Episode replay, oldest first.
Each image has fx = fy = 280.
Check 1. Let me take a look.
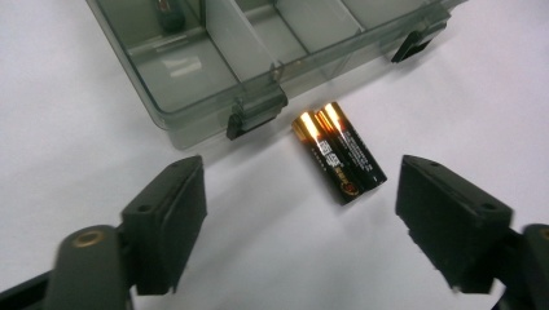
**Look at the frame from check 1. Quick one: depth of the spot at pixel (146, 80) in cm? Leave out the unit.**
14.3

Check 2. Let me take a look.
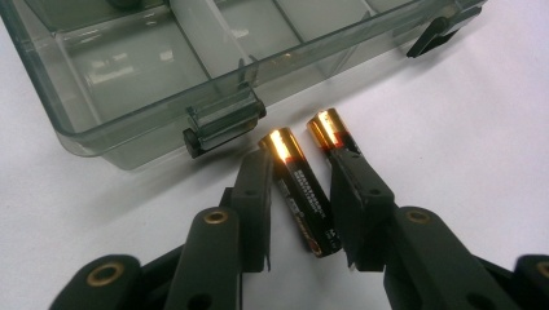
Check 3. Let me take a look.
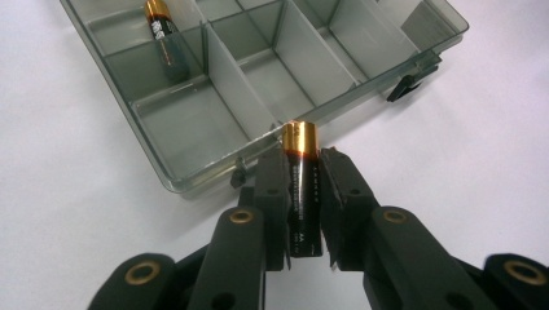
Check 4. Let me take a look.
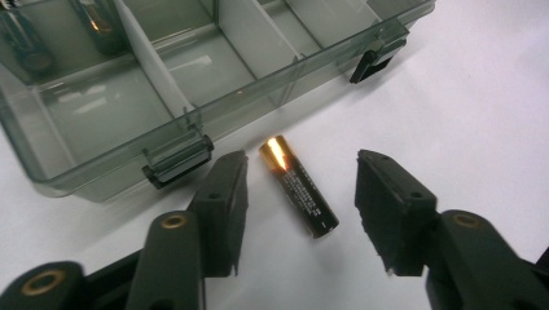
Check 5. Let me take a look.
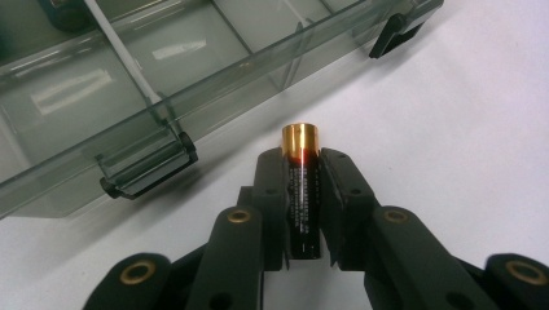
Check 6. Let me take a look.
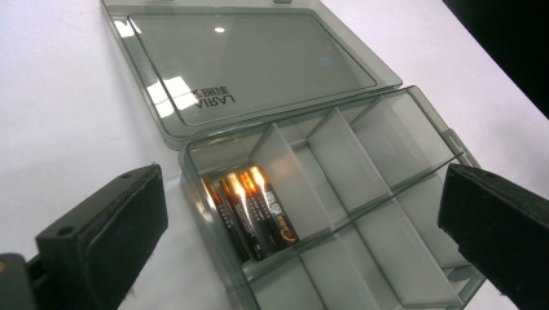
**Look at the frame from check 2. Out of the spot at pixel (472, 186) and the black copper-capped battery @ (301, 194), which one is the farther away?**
spot at pixel (472, 186)

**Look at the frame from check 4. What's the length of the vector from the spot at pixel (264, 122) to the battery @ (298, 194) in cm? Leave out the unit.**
4.4

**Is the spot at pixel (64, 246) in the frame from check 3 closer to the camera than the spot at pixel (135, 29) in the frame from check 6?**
Yes.

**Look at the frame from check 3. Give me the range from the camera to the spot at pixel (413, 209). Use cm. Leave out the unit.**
16.8

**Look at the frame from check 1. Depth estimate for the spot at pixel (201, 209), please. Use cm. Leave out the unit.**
9.1

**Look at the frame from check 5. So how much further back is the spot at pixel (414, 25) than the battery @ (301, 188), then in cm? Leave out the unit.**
2.5

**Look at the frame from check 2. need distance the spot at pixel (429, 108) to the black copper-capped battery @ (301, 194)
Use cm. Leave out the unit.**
9.2

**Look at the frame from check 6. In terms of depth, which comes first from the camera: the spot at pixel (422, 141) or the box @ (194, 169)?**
box @ (194, 169)

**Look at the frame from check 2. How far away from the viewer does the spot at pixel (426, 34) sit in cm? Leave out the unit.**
12.9

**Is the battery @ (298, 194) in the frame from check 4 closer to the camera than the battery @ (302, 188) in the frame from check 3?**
No.

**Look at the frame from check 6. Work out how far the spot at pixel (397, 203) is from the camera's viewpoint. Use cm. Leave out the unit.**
15.7

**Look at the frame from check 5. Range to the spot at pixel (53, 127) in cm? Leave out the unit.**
10.3

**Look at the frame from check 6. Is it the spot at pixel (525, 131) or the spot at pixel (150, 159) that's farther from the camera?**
spot at pixel (525, 131)

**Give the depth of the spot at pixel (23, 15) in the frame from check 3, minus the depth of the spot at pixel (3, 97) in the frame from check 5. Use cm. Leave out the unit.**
5.7

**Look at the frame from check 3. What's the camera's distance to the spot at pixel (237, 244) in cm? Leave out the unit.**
6.1

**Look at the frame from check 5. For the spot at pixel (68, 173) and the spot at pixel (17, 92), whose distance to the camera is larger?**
spot at pixel (17, 92)

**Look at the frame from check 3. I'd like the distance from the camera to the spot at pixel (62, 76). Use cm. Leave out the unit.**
15.2

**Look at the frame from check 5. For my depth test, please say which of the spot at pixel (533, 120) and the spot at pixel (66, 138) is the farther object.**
spot at pixel (533, 120)

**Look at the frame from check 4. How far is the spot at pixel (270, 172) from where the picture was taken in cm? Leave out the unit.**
13.9

